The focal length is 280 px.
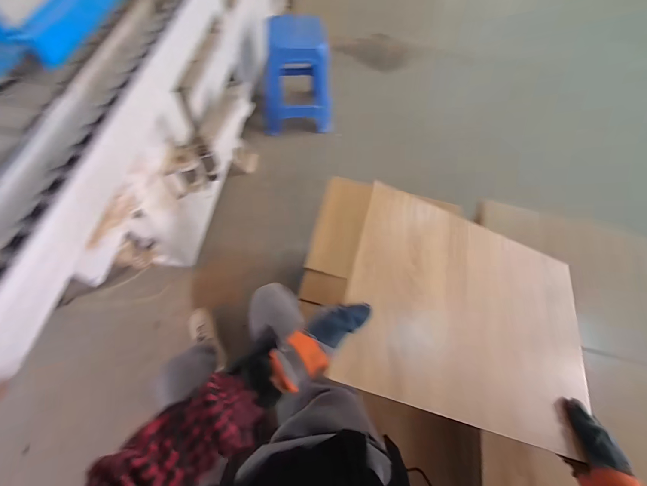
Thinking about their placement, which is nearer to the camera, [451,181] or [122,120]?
[122,120]

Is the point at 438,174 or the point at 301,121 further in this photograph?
the point at 301,121

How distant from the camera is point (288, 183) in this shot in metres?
1.732

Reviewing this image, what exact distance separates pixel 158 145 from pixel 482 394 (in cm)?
92.3

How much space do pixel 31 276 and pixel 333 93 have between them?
5.419ft

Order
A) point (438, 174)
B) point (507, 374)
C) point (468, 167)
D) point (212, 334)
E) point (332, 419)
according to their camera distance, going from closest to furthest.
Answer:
point (507, 374) < point (332, 419) < point (212, 334) < point (468, 167) < point (438, 174)

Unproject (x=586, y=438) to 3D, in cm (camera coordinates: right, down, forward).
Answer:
(37.5, 27.9, 39.9)

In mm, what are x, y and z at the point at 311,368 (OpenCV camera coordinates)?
(-14, 152, 339)

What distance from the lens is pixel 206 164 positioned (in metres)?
0.968

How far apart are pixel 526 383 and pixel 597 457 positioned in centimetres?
11.3

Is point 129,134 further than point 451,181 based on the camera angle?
No

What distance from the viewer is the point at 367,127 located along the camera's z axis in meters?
1.570

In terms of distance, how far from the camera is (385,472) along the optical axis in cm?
42.1

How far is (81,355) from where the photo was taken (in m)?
1.094

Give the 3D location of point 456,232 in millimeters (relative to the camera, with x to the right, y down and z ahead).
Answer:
(240, -19, 504)

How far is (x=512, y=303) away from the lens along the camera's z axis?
0.481 m

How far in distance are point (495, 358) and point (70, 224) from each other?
2.304 feet

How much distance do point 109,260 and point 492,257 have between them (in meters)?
0.852

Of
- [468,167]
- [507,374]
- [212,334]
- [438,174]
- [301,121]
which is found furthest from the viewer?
[301,121]

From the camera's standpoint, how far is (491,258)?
1.617 ft

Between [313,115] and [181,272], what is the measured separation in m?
1.092

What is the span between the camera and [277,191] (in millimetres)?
1703

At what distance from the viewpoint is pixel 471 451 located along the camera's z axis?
0.565 m
